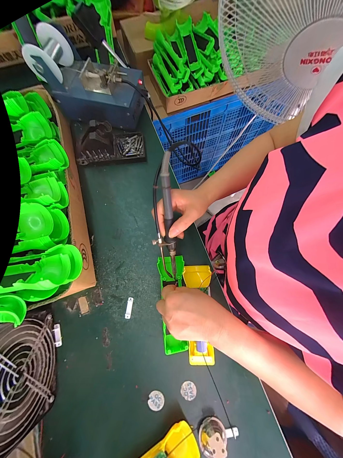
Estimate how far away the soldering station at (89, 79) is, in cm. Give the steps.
Endpoints: (21, 49), (141, 113)
Actual span ≈ 30.3 cm
Apparent span = sqrt((141 - 21)^2 + (113 - 49)^2) = 136 px
Focal length ≈ 170 px
Depth = focal length * actual span / apparent span = 170 * 30.3 / 136 = 37.9 cm
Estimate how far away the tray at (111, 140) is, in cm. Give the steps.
Endpoints: (76, 147), (144, 141)
Actual span ≈ 15.5 cm
Apparent span = sqrt((144 - 76)^2 + (147 - 141)^2) = 68 px
Depth = focal length * actual span / apparent span = 170 * 15.5 / 68 = 38.8 cm
